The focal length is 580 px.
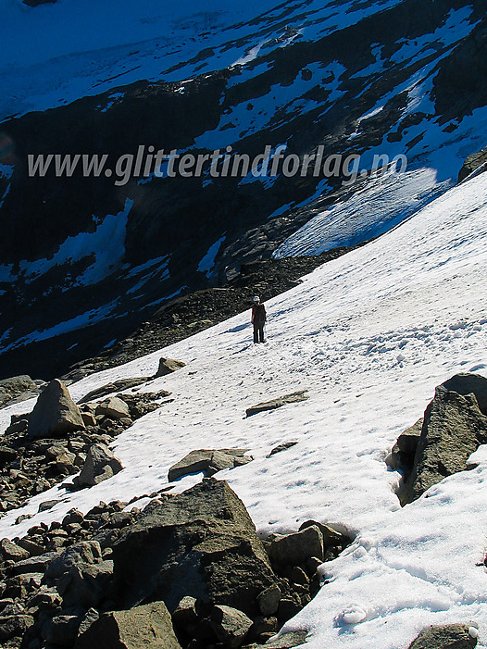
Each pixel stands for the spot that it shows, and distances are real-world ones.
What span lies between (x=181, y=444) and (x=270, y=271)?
2619 cm

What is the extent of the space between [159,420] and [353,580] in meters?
9.21

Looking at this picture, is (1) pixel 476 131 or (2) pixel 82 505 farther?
(1) pixel 476 131

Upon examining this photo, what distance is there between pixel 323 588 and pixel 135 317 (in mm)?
50920

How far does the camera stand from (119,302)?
62.0m

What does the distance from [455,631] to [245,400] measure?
374 inches

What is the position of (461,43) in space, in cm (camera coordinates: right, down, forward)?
(2276, -2941, 6076)

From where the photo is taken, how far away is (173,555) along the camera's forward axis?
463 centimetres

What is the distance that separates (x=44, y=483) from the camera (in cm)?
1038

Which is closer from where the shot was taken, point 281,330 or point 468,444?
point 468,444

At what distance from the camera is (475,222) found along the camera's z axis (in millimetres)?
20839

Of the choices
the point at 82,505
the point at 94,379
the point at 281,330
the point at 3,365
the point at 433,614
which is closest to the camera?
the point at 433,614

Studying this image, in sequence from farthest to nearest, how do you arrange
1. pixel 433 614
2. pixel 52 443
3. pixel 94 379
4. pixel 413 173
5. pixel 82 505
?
pixel 413 173 → pixel 94 379 → pixel 52 443 → pixel 82 505 → pixel 433 614

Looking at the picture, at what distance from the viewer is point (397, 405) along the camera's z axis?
314 inches

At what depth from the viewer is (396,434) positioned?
6842mm

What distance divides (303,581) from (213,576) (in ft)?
2.29

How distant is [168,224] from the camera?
71.0m

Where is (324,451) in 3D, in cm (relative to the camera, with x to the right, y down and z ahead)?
(99, 156, 723)

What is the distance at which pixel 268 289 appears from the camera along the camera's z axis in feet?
108

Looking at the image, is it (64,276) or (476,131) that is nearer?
(476,131)

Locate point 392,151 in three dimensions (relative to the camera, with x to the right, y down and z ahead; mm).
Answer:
(13983, -16315, 54877)

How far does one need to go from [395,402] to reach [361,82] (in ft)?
247

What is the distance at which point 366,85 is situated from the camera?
2893 inches
